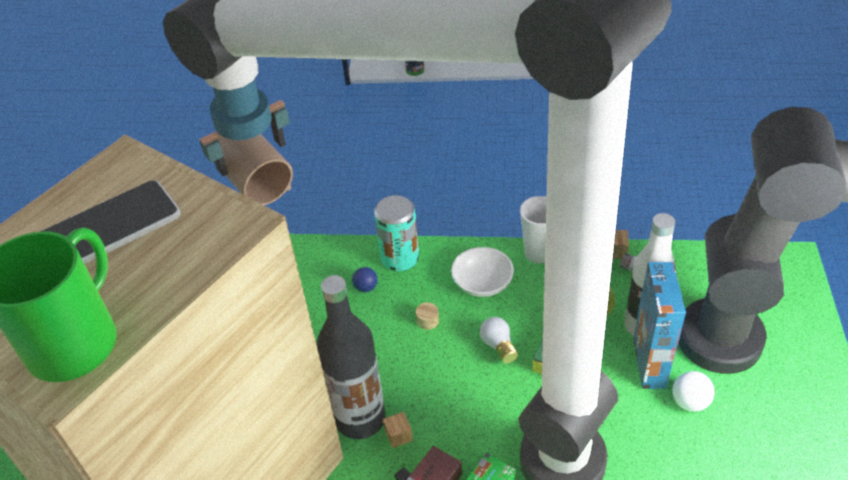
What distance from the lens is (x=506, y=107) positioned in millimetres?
2767

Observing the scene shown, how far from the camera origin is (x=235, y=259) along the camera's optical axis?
34.10 inches

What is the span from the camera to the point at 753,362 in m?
1.304

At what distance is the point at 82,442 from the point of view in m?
0.781

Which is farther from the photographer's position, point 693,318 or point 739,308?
point 693,318

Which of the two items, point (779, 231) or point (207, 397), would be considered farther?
point (779, 231)

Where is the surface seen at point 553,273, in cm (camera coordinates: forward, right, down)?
(91.3, 13.5, 3.5)

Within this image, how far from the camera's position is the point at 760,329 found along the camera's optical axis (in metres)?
1.322

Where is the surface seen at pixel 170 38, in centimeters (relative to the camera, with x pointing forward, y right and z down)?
(106.0, -30.7, -24.4)

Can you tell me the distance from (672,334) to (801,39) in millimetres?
2109

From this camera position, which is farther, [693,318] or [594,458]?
[693,318]

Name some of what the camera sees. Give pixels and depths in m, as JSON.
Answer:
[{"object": "cup", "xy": [534, 230], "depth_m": 1.419}, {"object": "cylinder", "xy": [427, 316], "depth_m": 1.389}]

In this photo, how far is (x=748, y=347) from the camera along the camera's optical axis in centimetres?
130.1

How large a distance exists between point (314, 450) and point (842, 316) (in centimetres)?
151.7

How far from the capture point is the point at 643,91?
2.783 m

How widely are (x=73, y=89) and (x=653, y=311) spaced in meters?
2.394

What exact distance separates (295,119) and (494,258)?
1471 millimetres

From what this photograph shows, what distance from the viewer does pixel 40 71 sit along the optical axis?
10.014 ft
